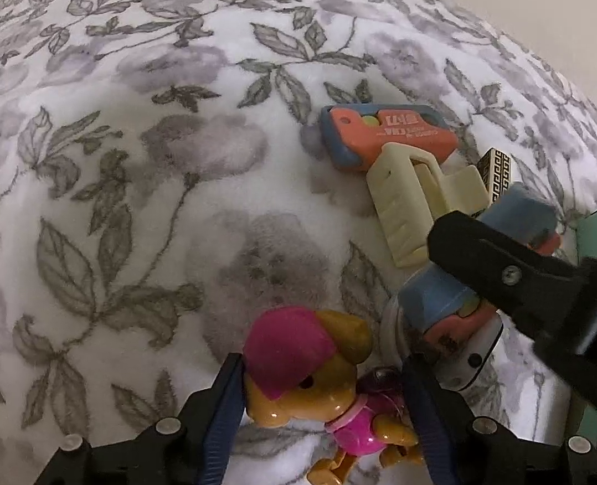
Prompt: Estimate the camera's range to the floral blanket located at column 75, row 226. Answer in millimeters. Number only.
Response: 138

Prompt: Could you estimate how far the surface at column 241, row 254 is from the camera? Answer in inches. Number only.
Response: 5.7

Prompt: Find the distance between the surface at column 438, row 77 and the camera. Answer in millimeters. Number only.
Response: 221

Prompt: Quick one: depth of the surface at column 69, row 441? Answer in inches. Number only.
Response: 2.4

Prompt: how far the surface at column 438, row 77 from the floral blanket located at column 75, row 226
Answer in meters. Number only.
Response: 0.255

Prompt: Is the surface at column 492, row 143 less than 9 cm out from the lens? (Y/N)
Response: N

